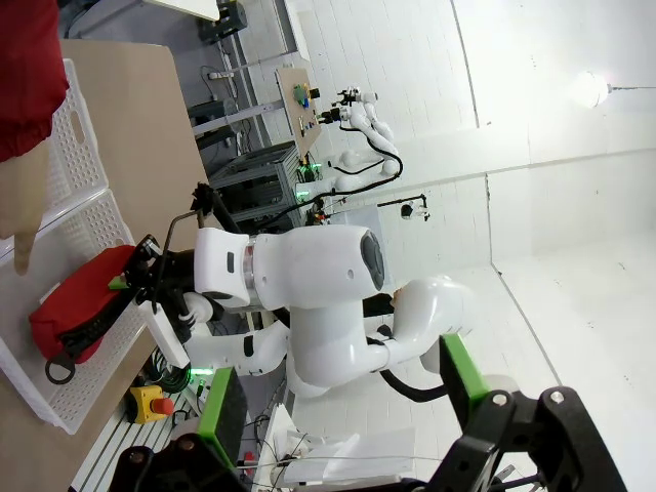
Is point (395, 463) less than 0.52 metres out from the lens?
no
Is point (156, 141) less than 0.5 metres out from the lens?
no
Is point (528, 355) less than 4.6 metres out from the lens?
yes
